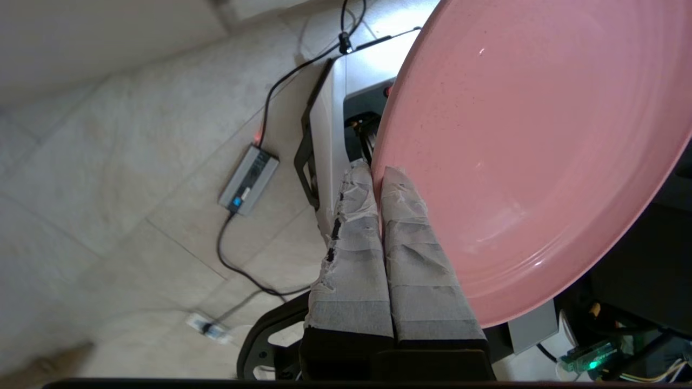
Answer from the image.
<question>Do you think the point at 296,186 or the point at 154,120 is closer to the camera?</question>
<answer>The point at 154,120 is nearer.</answer>
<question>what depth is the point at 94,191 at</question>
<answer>It's roughly 40.0 inches from the lens.</answer>
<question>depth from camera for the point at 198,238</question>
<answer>The point at 198,238 sits about 44.7 inches away.</answer>
